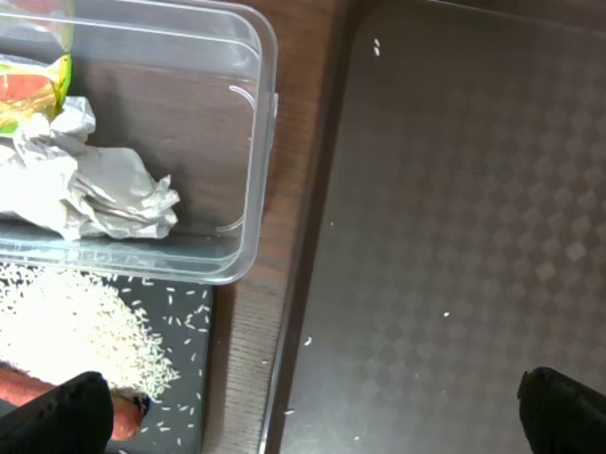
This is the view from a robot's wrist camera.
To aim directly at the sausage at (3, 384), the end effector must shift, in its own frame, down.
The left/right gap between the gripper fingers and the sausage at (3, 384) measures 22.3 cm left.
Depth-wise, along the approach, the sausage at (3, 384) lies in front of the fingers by 16.1 cm.
